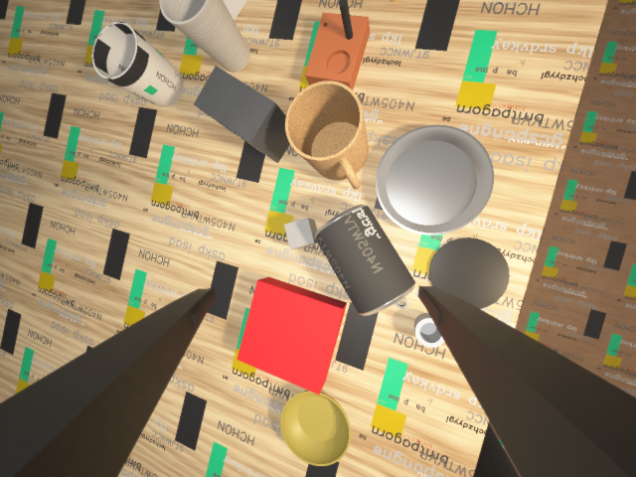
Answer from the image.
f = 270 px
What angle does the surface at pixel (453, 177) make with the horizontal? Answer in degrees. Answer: 0
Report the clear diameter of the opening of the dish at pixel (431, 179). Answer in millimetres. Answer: 124
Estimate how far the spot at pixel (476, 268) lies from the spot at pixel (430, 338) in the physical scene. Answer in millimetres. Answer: 98
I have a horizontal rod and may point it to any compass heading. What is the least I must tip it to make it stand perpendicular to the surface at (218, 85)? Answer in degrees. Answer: 90
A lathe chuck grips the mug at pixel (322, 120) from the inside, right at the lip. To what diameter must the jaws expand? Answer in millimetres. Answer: 75
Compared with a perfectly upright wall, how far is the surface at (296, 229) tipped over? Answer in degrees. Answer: 90
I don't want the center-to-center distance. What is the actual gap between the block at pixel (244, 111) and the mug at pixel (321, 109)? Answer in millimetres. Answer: 26
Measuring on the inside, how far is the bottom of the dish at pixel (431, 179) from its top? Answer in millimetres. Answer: 16
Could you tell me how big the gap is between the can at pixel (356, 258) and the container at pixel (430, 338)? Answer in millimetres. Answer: 37
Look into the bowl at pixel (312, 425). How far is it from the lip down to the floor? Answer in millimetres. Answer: 20
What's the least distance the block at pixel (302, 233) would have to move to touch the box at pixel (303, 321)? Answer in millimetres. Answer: 50
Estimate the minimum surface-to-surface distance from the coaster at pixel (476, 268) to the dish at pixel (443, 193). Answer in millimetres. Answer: 18
